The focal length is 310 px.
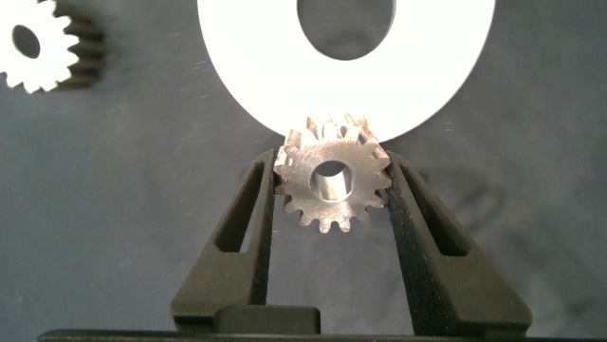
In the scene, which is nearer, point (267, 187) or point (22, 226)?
point (267, 187)

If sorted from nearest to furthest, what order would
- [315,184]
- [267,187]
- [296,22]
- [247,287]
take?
[247,287] < [267,187] < [315,184] < [296,22]

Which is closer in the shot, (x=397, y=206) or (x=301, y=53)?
(x=397, y=206)

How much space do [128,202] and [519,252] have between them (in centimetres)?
24.1

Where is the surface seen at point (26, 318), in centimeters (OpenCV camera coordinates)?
(-18.4, 9.8, 20.3)

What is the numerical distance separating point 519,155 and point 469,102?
0.146 ft

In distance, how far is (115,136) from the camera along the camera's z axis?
0.17m

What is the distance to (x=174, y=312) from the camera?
0.06 metres

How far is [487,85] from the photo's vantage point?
16.3 centimetres

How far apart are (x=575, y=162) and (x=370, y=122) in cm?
12.4

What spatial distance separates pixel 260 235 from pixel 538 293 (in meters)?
0.21

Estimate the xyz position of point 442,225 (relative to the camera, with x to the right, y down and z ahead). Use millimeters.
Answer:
(40, 16, 87)

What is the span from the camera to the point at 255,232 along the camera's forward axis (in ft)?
0.27

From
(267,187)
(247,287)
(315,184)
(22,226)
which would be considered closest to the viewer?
(247,287)

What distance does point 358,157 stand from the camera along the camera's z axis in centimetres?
10.4

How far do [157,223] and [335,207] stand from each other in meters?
0.12

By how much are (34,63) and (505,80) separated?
230mm

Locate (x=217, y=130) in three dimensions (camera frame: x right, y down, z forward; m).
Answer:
(-0.047, -0.022, 0.168)

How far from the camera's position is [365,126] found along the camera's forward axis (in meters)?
0.11

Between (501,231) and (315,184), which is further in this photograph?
(501,231)

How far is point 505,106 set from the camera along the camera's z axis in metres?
0.17

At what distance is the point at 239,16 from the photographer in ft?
0.48

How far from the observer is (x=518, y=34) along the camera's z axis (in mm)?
157
